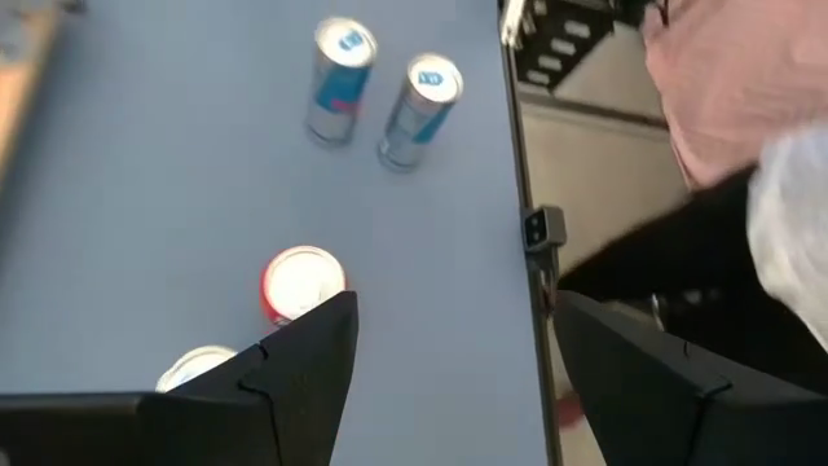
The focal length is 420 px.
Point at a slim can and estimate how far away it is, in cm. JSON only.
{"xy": [432, 86], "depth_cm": 38.1}
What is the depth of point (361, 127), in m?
0.494
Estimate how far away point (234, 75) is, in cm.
46.2
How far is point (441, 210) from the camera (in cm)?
49.1
